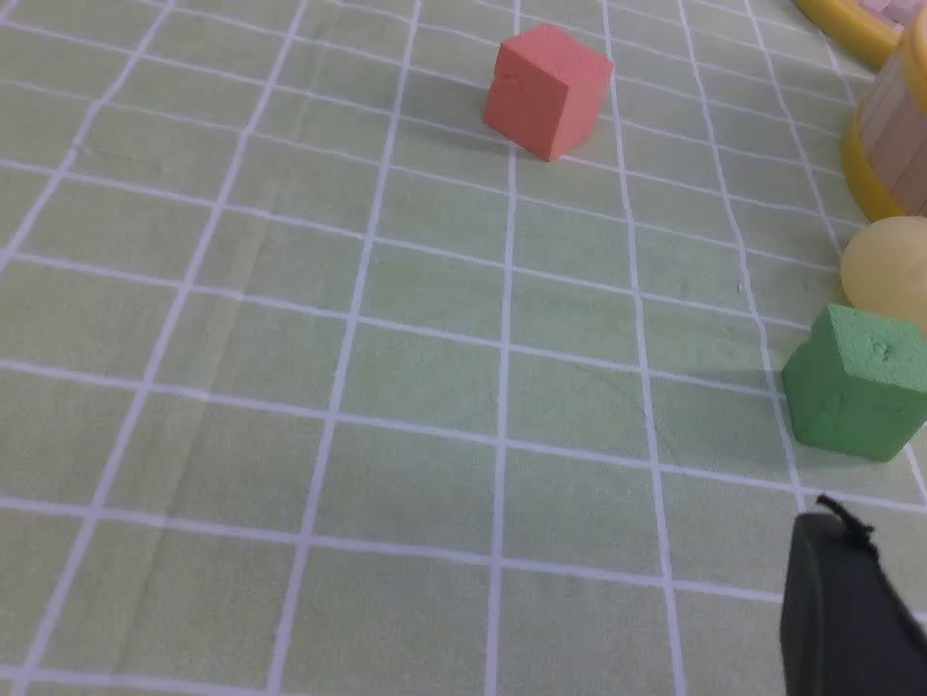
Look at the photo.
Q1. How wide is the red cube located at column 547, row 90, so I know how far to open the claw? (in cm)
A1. Around 4.8 cm across.

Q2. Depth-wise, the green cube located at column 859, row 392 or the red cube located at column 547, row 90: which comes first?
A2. Closer: the green cube

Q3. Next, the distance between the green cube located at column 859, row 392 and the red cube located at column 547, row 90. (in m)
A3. I get 0.162 m.

